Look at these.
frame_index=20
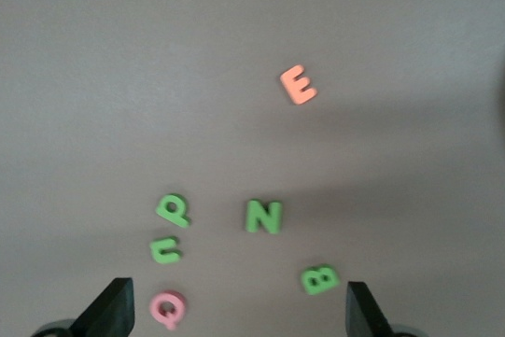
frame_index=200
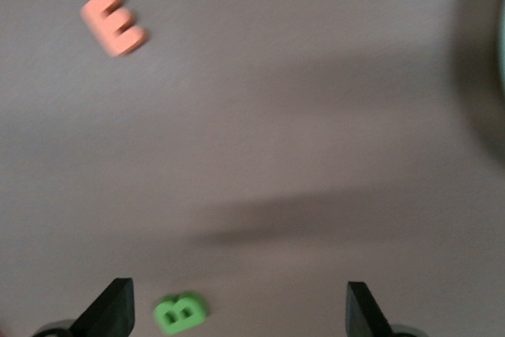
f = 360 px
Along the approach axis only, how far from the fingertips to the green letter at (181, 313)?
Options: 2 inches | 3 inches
3 inches
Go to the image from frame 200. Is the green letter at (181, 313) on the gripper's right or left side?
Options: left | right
left
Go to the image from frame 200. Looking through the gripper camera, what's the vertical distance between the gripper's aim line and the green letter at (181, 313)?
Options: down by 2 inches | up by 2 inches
down by 2 inches
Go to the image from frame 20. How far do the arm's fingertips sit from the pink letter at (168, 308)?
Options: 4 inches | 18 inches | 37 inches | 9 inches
9 inches
